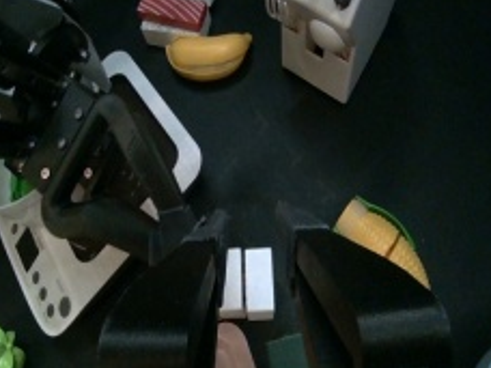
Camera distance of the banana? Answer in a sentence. I'd say 33.3 centimeters.
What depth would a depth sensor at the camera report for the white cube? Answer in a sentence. That's 24.3 centimeters.
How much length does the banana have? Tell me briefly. Probably 7.9 centimeters.
